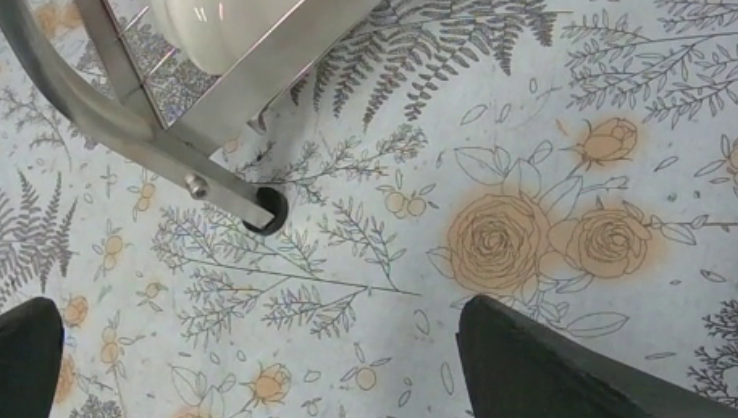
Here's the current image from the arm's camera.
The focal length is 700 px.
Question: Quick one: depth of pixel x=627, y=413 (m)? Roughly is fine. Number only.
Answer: 0.09

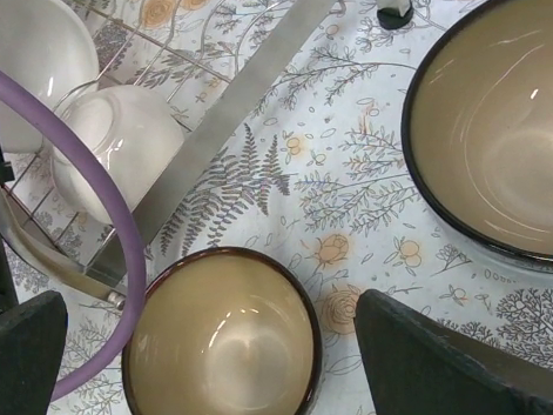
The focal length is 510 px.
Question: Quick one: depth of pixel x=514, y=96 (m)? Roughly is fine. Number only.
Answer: 0.25

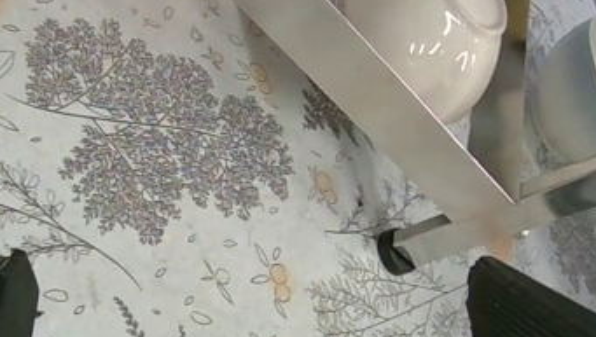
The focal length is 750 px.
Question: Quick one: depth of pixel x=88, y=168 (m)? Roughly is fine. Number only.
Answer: 0.26

